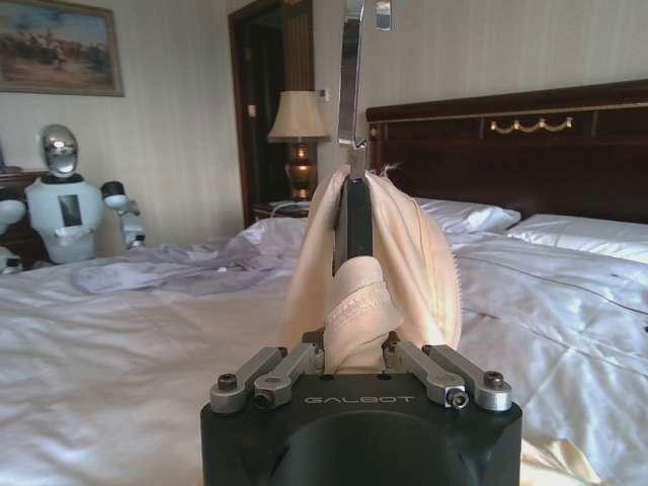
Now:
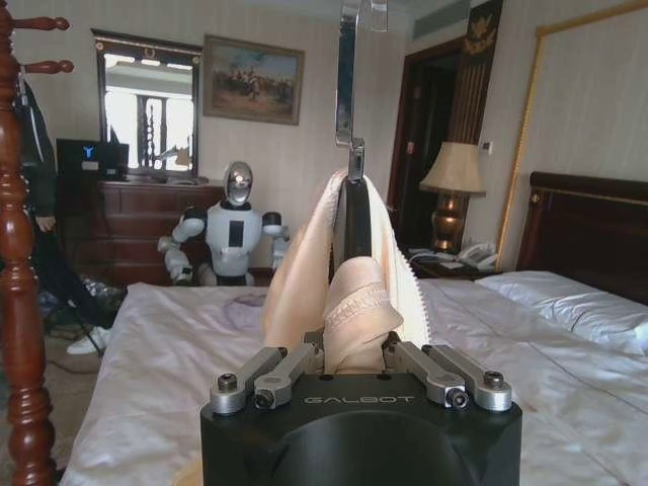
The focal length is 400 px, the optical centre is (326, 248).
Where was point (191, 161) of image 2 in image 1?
out of view
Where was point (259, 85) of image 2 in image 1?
[63, 51]
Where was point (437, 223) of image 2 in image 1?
[292, 173]
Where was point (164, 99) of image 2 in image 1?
out of view
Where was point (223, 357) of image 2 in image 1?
[78, 321]
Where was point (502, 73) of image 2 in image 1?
[323, 20]
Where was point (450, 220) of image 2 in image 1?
[303, 168]
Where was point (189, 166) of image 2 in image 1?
out of view
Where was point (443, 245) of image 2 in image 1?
[302, 194]
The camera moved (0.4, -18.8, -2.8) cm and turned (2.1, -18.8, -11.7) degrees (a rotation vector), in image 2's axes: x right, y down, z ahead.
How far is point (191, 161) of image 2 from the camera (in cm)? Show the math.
In image 1: out of view, so can't triangulate
Depth by eye ~ 324.4 cm
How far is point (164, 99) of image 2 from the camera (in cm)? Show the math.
In image 1: out of view, so can't triangulate
Depth by eye ~ 306.2 cm
